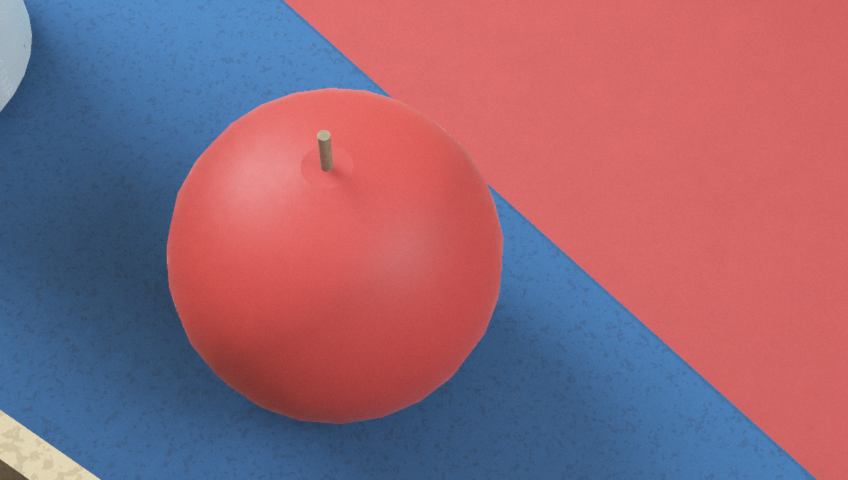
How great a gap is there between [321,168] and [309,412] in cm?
5.1

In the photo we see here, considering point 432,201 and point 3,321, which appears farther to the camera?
point 3,321

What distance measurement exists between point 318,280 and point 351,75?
115mm

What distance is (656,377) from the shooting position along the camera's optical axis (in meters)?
0.308

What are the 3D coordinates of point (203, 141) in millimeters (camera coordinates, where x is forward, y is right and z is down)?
(344, -57, -25)

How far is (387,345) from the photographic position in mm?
258

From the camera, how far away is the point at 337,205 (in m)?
0.255

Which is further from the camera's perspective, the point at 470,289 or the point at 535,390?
the point at 535,390

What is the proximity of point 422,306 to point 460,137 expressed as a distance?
3.904 feet

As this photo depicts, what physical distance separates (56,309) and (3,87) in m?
0.062

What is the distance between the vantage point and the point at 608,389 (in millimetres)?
306

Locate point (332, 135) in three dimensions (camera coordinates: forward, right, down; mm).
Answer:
(263, -18, -21)

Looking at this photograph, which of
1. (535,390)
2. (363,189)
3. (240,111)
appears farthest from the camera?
(240,111)

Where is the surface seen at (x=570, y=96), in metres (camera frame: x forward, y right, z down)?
(1.471, 0.162, -0.158)

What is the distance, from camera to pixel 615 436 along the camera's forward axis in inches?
11.81

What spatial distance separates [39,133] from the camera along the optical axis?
1.132 ft

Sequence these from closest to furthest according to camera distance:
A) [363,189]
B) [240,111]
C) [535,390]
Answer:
[363,189], [535,390], [240,111]

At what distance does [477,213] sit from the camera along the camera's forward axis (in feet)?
0.883

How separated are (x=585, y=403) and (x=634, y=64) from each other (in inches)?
48.40

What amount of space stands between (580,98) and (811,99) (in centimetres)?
25.4

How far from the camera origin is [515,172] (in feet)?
4.646

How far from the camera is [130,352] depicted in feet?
1.021
